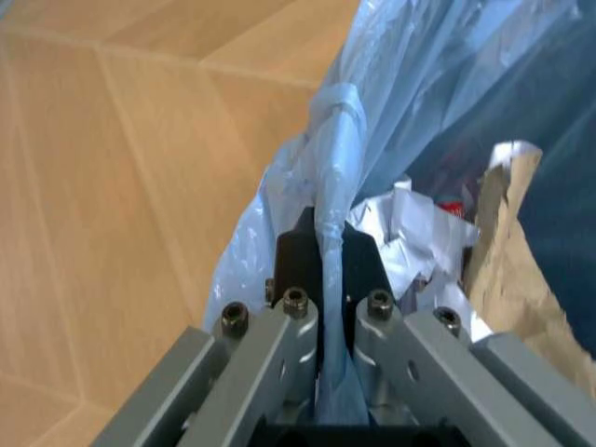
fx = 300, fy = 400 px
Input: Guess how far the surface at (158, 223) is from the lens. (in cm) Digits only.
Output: 42.3
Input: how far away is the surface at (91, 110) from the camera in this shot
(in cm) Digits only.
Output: 50.2
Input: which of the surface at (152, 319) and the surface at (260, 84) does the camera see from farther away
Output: surface at (260, 84)
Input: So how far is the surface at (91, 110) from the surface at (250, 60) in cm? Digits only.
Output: 27.1
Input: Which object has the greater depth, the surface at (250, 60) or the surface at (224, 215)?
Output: surface at (250, 60)
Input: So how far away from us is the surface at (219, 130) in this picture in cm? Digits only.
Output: 46.9
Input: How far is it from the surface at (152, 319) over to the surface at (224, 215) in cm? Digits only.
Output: 13.6
